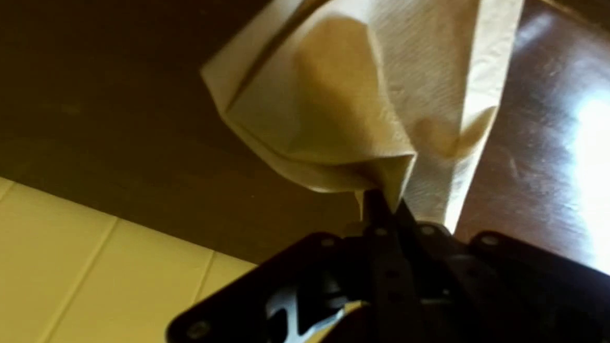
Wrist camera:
Query: how far is the table at (x=95, y=115) from the spot at (x=546, y=327) in real life
Result: It's about 213 millimetres.
Query: How far off is the table at (x=95, y=115) from whoever took this picture?
Result: 204 millimetres.
Query: So how far away from us is the spot at (x=493, y=143) in this picture?
Result: About 168 millimetres.
